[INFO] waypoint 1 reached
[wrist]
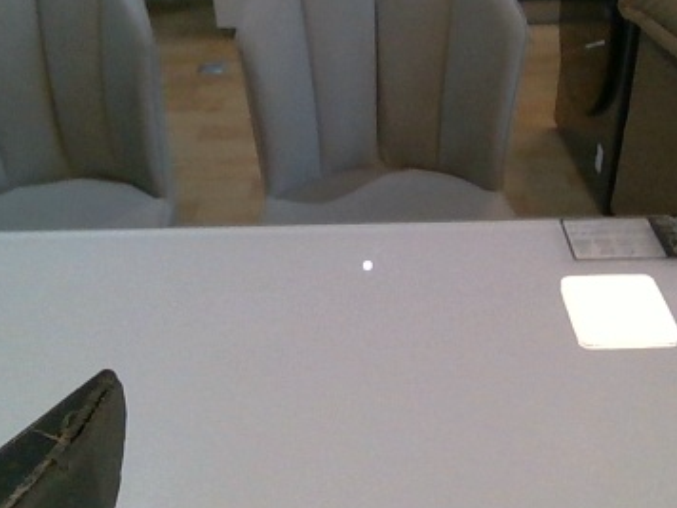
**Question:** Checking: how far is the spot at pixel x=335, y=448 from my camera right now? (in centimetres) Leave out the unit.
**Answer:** 55.5

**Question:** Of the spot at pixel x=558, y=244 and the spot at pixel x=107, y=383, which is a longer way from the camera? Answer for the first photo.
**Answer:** spot at pixel x=558, y=244

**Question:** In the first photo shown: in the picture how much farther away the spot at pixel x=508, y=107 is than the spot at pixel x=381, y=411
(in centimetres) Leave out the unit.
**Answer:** 55.1

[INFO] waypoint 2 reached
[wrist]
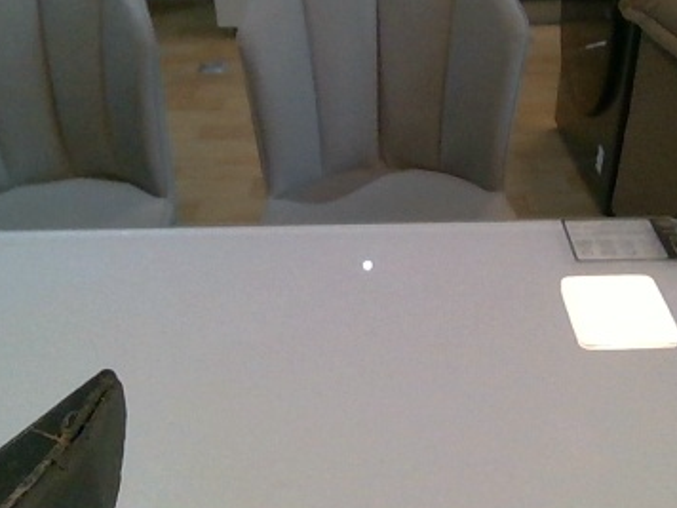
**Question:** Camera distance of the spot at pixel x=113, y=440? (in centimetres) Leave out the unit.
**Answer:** 9.8

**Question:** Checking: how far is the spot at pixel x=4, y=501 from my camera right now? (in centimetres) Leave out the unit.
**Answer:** 7.6

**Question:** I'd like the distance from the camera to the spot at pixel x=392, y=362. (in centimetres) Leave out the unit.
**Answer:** 63.1

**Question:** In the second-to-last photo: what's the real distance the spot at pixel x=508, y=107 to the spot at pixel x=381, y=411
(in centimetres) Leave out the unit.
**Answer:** 68.7

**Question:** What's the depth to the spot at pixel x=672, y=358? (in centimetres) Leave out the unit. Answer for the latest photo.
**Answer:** 62.0

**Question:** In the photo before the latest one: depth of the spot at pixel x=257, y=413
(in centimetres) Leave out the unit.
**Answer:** 58.7

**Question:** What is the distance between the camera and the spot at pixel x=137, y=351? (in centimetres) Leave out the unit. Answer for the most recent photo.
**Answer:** 65.7

